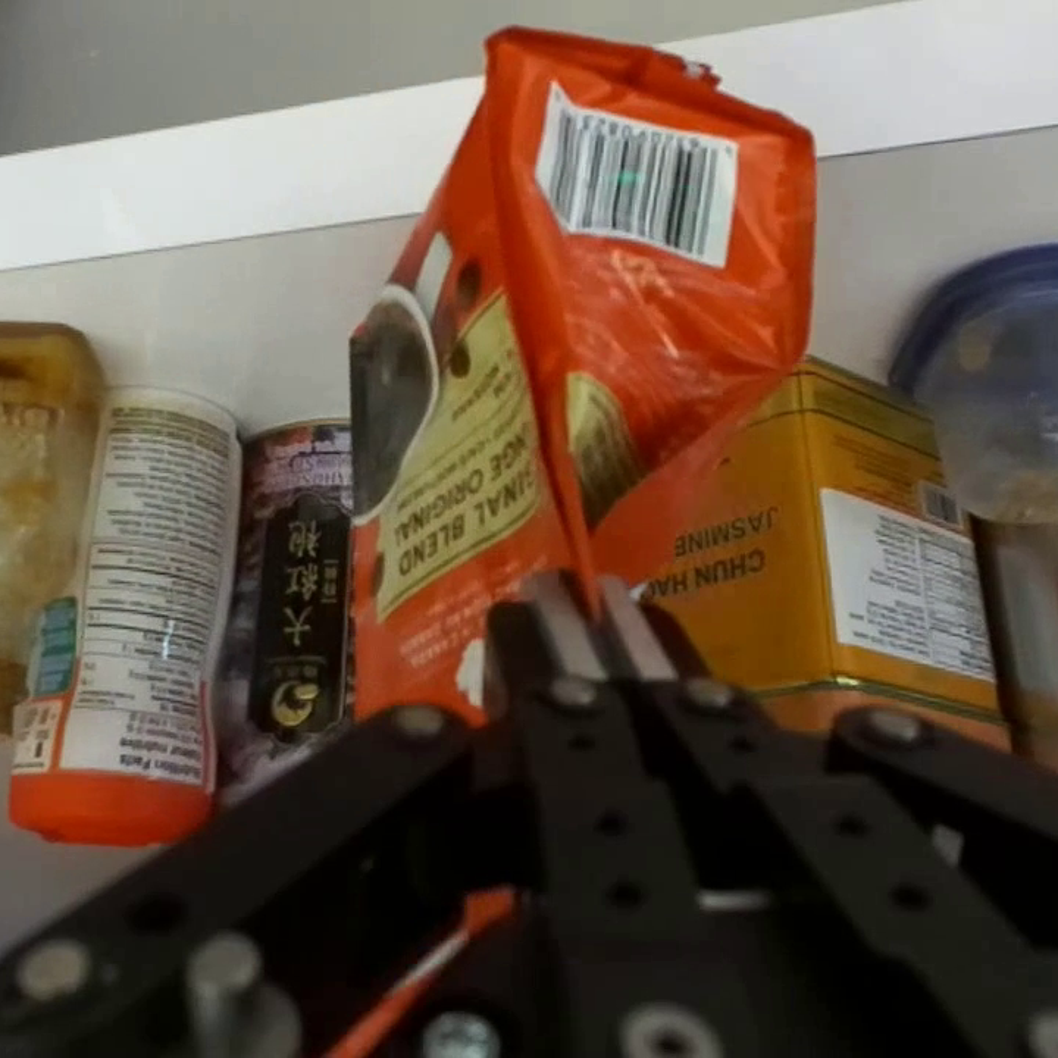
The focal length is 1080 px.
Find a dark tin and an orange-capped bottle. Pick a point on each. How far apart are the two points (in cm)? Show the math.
Dark tin: pixel (290, 619), depth: about 34.5 cm
Orange-capped bottle: pixel (135, 588), depth: about 32.5 cm
Gap across the image: about 4.6 cm
Depth gap = 34.5 - 32.5 = 2.0 cm
Straight-line distance = sqrt(gap across the image^2 + depth gap^2) = sqrt(4.6^2 + 2.0^2) = 5.0 cm
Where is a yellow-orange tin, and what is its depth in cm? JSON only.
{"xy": [876, 573], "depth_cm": 30.6}
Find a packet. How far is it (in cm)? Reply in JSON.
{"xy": [450, 515], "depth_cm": 18.7}
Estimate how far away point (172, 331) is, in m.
0.316
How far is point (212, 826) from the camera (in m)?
0.103
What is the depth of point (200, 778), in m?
0.322
